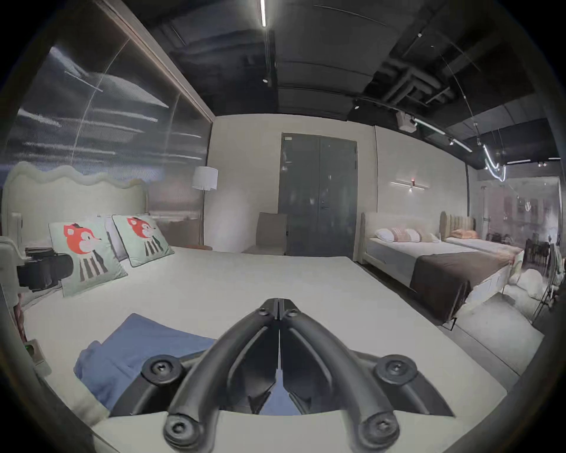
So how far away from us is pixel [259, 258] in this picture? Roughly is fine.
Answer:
Around 126 centimetres.
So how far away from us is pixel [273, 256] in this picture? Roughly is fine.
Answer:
Around 133 centimetres.
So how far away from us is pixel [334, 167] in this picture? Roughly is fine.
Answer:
Around 284 centimetres.
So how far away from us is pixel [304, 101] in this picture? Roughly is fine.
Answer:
Around 234 centimetres.
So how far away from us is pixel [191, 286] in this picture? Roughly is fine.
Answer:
Around 69 centimetres.
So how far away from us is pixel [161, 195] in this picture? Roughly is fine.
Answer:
Around 167 centimetres.
